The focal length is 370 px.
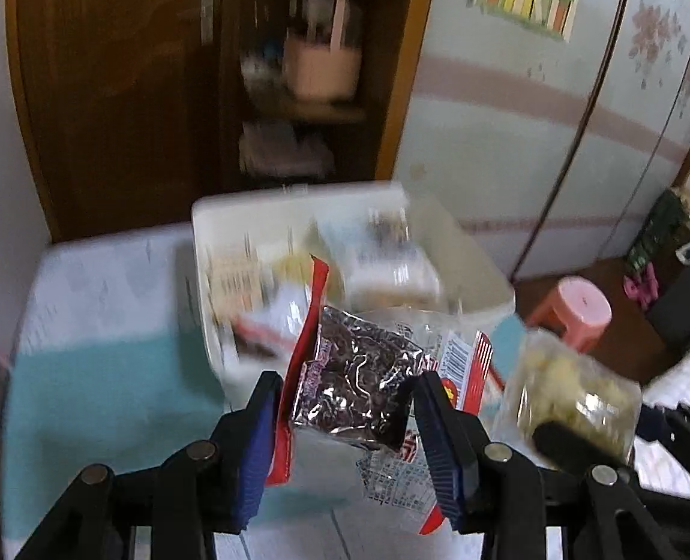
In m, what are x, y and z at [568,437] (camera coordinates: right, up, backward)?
(0.098, -0.068, -0.129)

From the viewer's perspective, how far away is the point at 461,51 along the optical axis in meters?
0.768

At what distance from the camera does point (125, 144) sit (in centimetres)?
121.0

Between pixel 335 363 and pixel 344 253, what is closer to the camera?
pixel 335 363

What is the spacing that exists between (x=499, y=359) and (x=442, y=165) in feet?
2.426

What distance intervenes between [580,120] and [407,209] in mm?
1007

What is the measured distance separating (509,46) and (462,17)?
0.179 meters

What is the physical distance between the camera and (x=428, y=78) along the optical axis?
2.636 feet

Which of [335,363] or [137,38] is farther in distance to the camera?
[137,38]

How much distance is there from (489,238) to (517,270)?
1.152 feet

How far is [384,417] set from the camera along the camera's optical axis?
0.111m

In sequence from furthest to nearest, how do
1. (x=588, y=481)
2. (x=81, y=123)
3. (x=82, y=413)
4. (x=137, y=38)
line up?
(x=81, y=123)
(x=137, y=38)
(x=82, y=413)
(x=588, y=481)

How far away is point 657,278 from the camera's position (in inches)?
64.30

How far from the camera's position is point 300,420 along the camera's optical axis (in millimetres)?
102

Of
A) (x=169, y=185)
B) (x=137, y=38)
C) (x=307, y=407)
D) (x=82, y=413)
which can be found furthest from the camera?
(x=169, y=185)

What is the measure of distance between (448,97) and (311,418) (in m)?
0.957

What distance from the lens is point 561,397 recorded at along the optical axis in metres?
0.143

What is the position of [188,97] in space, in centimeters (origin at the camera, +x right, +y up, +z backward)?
(-59.1, 69.5, -118.8)

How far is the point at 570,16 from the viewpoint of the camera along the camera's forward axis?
72.6cm

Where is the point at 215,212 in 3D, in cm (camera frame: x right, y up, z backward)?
(-16.0, 8.4, -43.5)

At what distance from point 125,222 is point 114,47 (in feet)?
2.583

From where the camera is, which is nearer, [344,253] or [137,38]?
[344,253]

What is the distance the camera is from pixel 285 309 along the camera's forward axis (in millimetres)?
354
